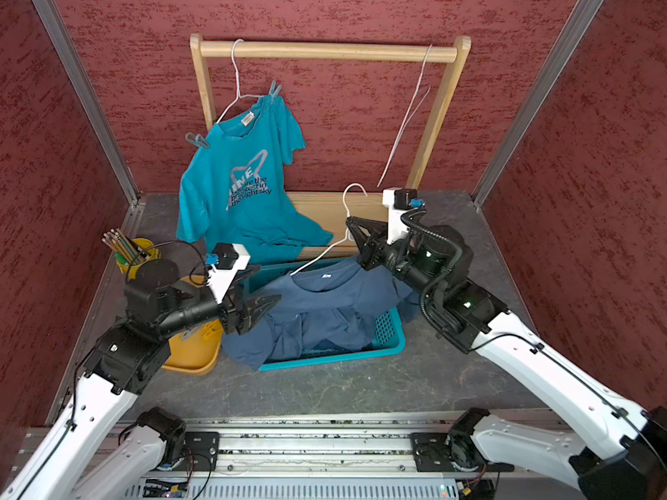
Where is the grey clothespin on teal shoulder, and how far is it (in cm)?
(198, 140), 71.1 cm
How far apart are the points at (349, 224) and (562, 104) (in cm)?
68.0
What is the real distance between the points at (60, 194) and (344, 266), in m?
0.709
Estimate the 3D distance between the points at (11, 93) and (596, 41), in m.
1.248
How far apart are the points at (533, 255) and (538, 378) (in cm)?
65.8
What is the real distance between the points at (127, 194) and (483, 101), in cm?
113.5
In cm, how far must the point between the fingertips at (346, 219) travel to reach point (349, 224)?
1.4
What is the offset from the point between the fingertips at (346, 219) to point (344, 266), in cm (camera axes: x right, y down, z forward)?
0.2, 9.4, 4.1
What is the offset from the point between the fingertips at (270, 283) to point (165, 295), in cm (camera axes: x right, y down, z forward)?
-13.3, -0.5, -14.7
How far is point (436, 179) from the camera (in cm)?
121.5
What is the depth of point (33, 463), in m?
0.410
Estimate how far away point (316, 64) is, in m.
0.906
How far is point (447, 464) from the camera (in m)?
0.738
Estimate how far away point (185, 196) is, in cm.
75.1
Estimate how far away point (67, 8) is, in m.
0.820
